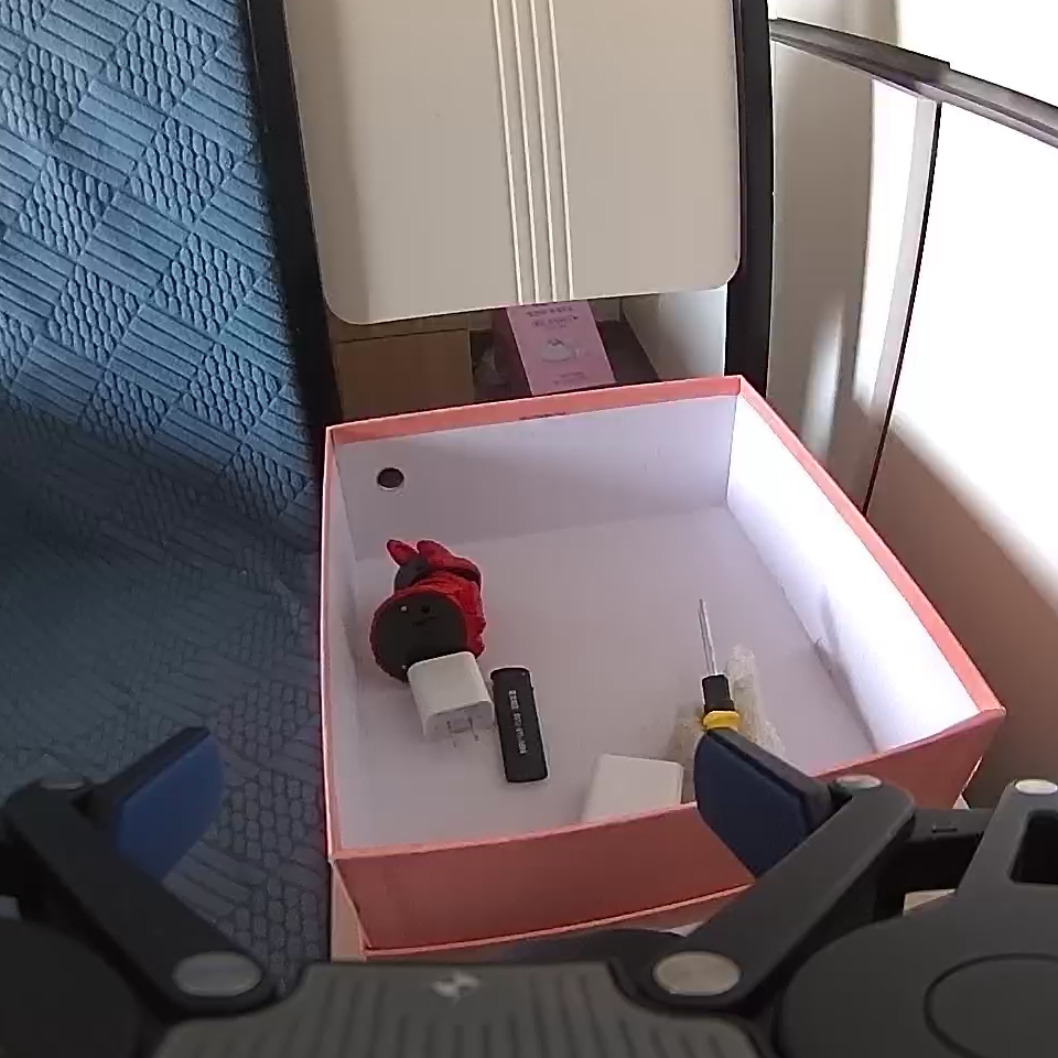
(1) If someone who confuses left with right were asked to point at the object on the right here, which would they point at, the white block at (629, 788) or the white charger plug?
Solution: the white charger plug
(2) If this photo were printed on clear film and viewed from the back, would the white block at (629, 788) be on the left or right of the red-and-black doll?
Solution: left
(3) Trimming one side off the image so that the part of the blue quilted seat cover at (62, 303) is cut out, which side goes, the left or right?
Solution: left
